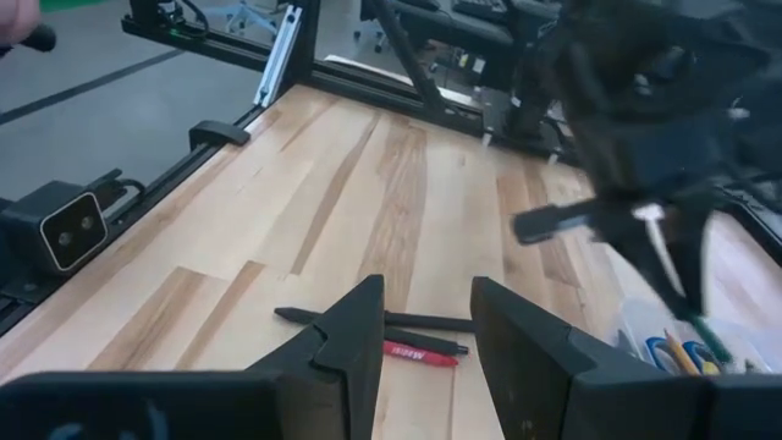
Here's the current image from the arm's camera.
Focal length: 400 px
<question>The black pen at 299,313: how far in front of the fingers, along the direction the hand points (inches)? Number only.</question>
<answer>6.1</answer>
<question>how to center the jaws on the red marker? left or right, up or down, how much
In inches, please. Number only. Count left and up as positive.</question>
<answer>(0.3, -5.2)</answer>
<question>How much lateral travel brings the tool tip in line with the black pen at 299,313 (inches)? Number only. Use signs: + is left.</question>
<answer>3.1</answer>
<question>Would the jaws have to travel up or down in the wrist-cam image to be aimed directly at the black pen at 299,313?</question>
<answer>down</answer>
